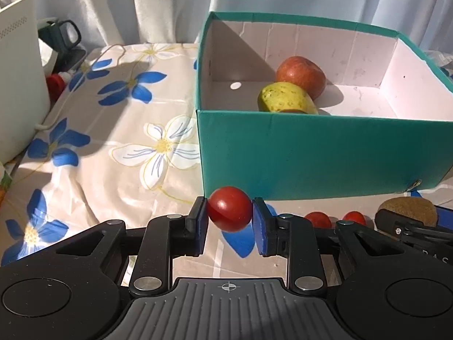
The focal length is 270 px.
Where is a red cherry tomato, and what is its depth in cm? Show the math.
Position in the image: (228, 206)
Endpoints: (229, 186), (229, 232)
Apparent size = 232 - 186 = 46 px
Physical size ≈ 2.3 cm
Distance = focal length · physical size / apparent size = 270 · 2.3 / 46 = 13.5 cm
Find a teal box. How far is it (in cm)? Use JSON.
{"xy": [392, 125], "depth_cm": 18.3}
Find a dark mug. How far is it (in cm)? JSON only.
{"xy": [51, 33], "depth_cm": 39.4}
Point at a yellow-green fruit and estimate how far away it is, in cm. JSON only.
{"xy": [281, 96], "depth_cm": 28.2}
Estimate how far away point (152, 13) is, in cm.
43.0
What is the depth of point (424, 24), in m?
0.46
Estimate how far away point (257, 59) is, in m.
0.37
